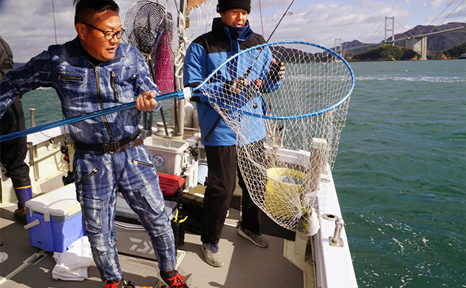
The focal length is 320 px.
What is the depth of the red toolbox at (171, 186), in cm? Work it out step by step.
Edges: (159, 182), (184, 182)
Actual size ≈ 21.7 cm
Apparent size = 184 − 159 = 25 px
Distance from the camera = focal length × actual size / apparent size = 320 × 21.7 / 25 = 277.8 cm
